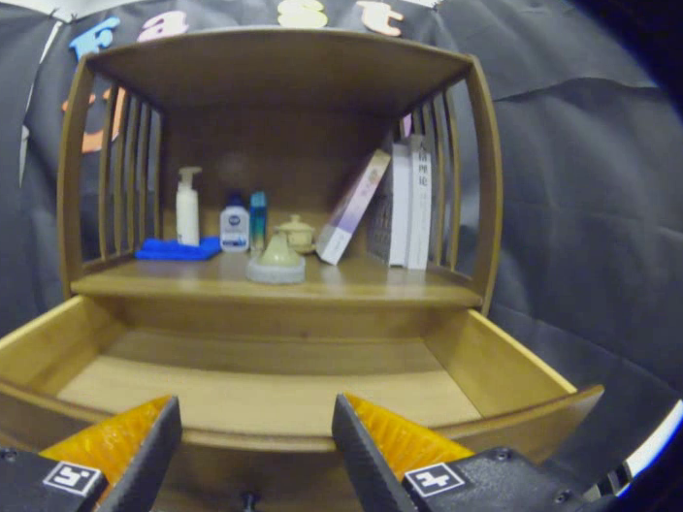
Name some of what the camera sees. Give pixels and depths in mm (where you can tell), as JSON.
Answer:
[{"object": "white pump bottle", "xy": [188, 206], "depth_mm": 549}, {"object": "small white bottle", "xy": [235, 224], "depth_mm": 608}, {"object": "small dark knob", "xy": [249, 506]}, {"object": "wooden drawer", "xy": [269, 391], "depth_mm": 318}, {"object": "top shelf", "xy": [278, 60], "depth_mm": 376}, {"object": "small pale teapot", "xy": [298, 233], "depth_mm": 601}]

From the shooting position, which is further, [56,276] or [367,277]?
[56,276]

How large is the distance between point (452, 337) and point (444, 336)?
0.021 m

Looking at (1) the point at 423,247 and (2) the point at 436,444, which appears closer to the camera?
(2) the point at 436,444

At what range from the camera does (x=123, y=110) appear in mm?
392

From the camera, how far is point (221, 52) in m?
0.328

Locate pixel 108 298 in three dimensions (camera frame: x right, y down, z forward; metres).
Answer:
(-0.320, 0.065, 0.342)

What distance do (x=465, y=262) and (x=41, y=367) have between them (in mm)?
1124

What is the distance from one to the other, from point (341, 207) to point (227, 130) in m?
0.322

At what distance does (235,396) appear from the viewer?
0.296 metres

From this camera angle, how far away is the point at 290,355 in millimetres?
413

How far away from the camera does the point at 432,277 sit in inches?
19.01

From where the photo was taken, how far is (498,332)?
319 mm

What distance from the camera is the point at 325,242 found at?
568mm

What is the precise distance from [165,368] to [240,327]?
0.458 feet

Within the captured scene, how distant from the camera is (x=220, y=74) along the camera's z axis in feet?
1.326

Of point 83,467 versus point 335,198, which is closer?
point 83,467

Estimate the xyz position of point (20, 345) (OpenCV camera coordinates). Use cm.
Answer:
(-29.5, 9.6, 16.2)
